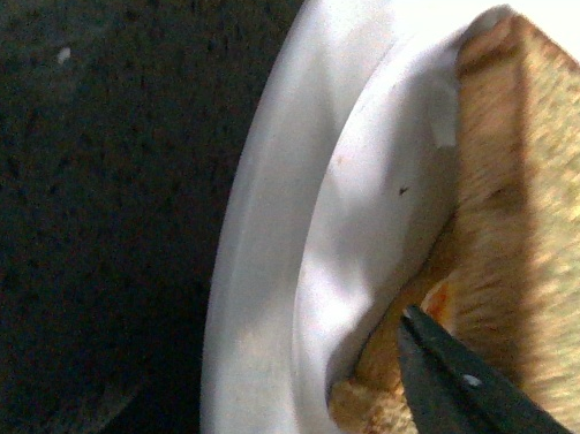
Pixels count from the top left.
So which is further, the point at (x=158, y=335) or the point at (x=2, y=77)? -> The point at (x=158, y=335)
The bread located at (x=555, y=286) and the point at (x=106, y=334): which is further from the camera? -> The bread located at (x=555, y=286)
how far between the point at (x=95, y=144) and the bread located at (x=555, y=286)
(in millimetres) -> 101mm
From where the camera sits, does the point at (x=40, y=211) lie nearer than the point at (x=419, y=172)? -> Yes
Does the gap between the lens and the point at (x=95, y=144) exceed 30mm? -> Yes
Compute the depth of the point at (x=375, y=246) in camera coordinates. (in millimetres) -> 134mm
